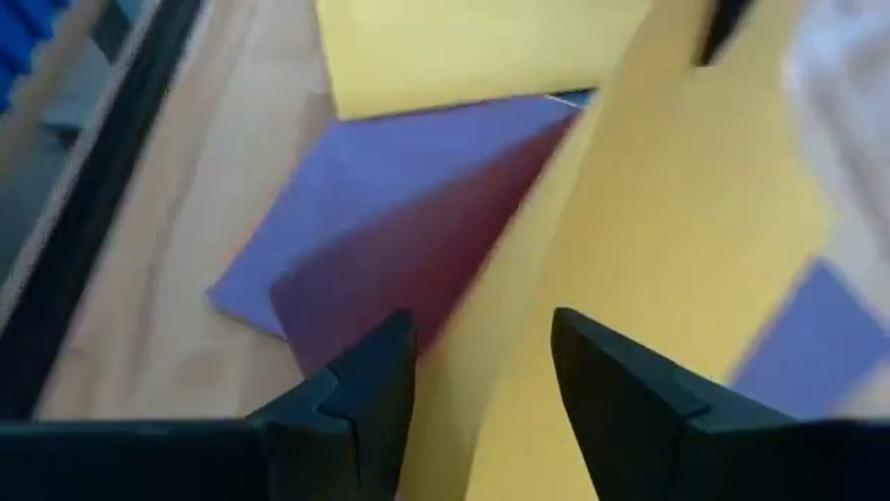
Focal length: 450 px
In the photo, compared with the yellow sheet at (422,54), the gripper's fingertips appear lower.
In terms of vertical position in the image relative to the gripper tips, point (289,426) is further down.
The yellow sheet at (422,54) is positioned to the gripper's left.
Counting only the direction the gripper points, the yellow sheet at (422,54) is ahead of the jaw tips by 28 cm.
